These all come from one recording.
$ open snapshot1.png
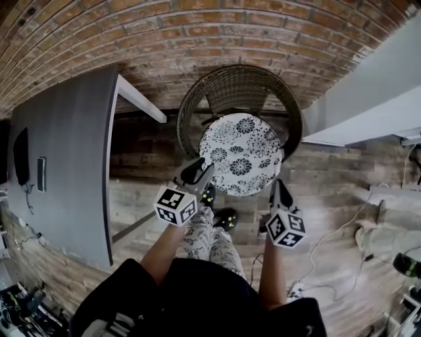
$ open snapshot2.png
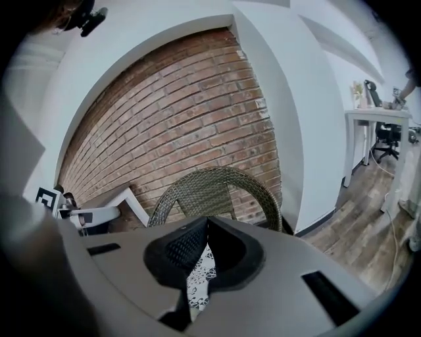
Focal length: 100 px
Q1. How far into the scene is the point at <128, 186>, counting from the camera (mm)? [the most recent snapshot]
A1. 558

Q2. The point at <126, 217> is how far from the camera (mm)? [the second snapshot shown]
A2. 721

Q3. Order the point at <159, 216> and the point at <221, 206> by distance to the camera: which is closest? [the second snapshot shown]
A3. point at <159, 216>

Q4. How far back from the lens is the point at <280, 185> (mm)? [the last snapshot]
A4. 587

